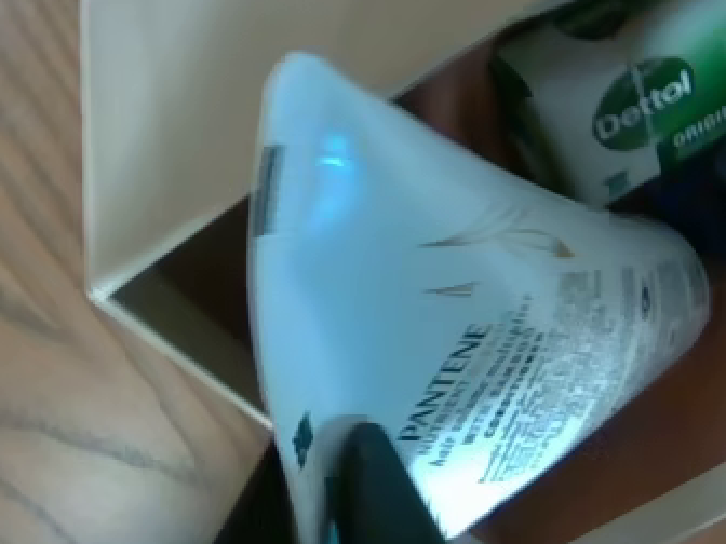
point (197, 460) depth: 0.275 m
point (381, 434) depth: 0.090 m
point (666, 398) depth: 0.224 m
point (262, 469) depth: 0.080 m
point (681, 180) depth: 0.207 m
